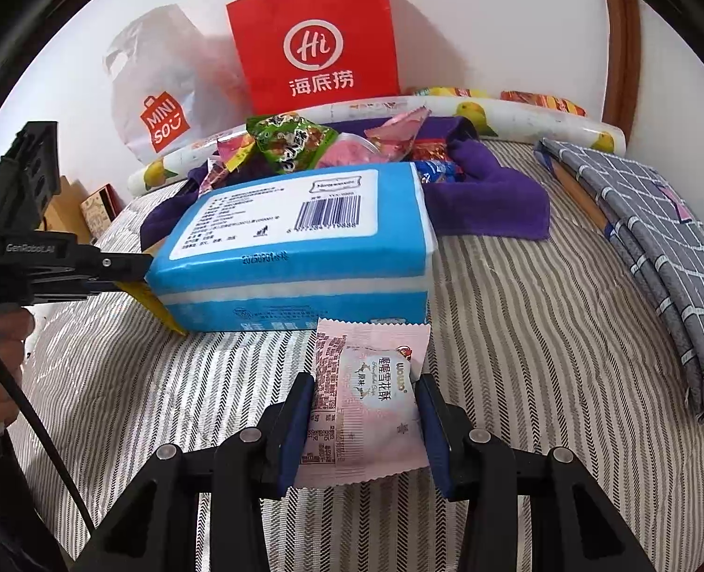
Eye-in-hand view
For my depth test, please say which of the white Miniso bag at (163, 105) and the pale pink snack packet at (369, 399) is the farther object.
The white Miniso bag.
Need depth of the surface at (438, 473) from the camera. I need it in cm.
6.8 centimetres.
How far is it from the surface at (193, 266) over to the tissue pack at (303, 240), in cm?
6.0 centimetres.
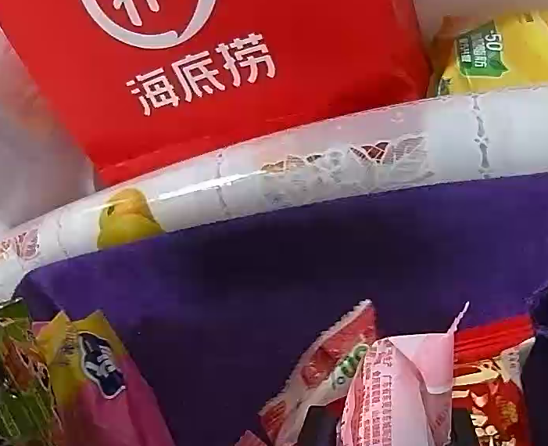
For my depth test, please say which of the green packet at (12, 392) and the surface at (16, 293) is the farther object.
The surface at (16, 293).
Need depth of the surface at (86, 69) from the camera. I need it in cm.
27.1 centimetres.
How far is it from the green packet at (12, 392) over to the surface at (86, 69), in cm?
20.1 centimetres.
